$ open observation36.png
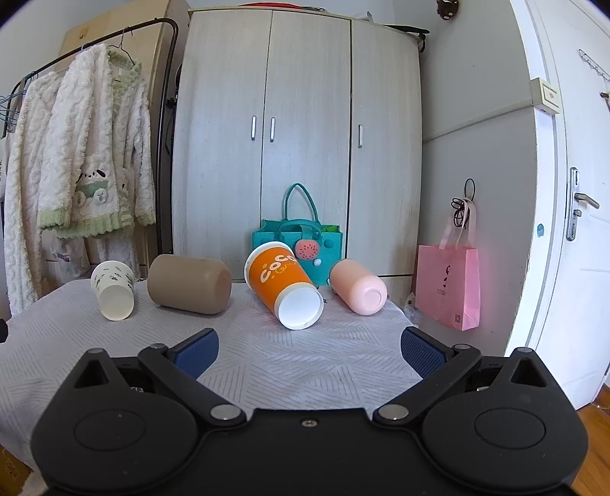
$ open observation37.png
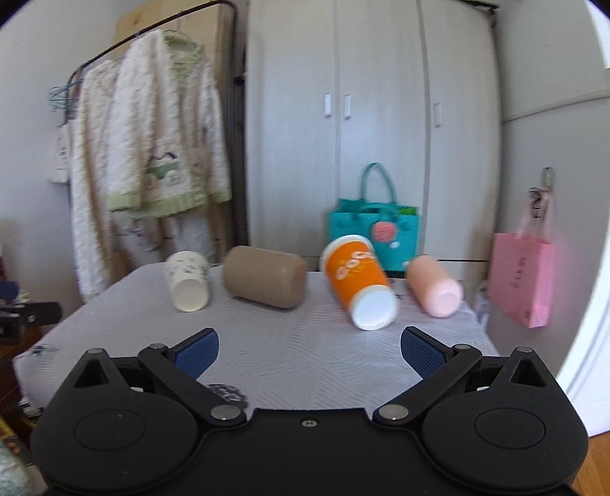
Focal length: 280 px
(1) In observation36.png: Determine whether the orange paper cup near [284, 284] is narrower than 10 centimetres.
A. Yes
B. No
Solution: A.
